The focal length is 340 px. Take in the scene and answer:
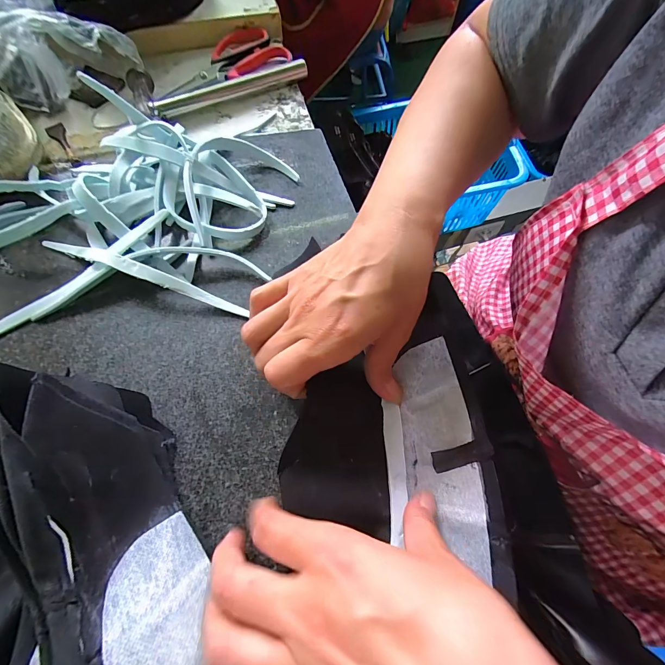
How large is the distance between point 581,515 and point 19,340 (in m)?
0.481

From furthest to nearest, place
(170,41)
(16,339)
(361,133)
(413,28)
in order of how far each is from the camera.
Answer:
(413,28) → (361,133) → (170,41) → (16,339)

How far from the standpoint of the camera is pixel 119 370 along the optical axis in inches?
10.30

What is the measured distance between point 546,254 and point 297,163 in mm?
262

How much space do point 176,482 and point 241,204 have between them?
23.5 centimetres

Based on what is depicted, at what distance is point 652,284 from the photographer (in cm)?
16.1

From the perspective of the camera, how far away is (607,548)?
0.918ft

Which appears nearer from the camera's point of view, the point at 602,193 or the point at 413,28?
the point at 602,193

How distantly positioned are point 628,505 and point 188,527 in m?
0.258

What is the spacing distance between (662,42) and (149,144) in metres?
0.349

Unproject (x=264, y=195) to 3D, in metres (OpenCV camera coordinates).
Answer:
(-0.067, -0.135, 0.330)

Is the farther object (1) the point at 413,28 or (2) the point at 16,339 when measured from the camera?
(1) the point at 413,28

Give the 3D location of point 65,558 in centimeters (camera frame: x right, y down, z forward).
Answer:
(-12.9, 10.9, 16.1)

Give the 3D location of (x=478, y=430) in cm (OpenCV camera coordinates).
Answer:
(9.9, 6.6, 22.6)

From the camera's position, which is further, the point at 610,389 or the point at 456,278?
the point at 456,278

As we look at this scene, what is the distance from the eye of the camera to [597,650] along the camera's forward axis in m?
0.183

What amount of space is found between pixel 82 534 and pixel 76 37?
18.59 inches

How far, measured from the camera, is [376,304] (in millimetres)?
195

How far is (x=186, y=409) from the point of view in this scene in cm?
25.2

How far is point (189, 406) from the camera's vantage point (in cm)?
25.3

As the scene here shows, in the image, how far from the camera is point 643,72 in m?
0.159

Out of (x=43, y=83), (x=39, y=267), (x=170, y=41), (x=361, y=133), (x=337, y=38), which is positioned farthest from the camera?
(x=361, y=133)

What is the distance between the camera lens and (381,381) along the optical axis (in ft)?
0.797
